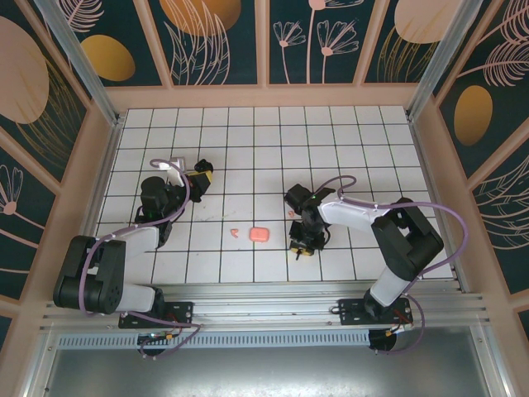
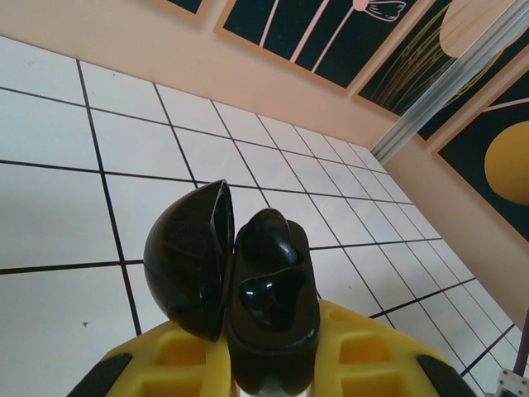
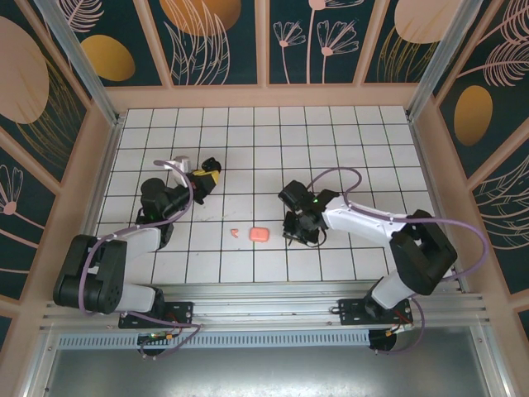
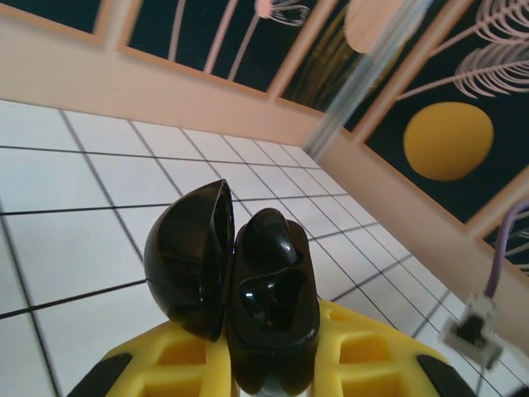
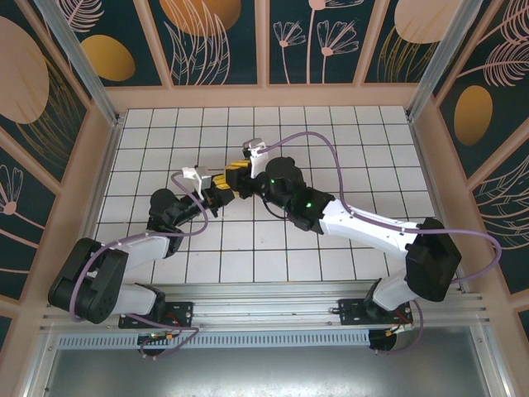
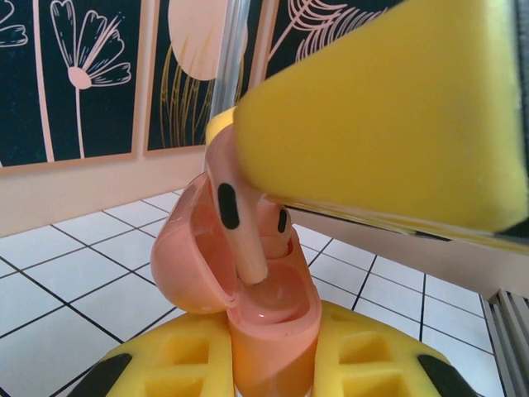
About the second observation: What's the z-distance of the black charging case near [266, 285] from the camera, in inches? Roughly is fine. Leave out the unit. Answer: 3
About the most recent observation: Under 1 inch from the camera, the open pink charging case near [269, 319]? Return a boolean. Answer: false
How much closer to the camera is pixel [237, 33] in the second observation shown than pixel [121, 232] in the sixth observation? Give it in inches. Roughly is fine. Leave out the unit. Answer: 4
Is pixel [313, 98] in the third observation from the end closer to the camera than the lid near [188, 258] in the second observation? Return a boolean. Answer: false
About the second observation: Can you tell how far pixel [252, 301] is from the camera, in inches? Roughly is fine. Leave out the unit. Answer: 3
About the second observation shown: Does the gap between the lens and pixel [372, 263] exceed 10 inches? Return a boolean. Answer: true
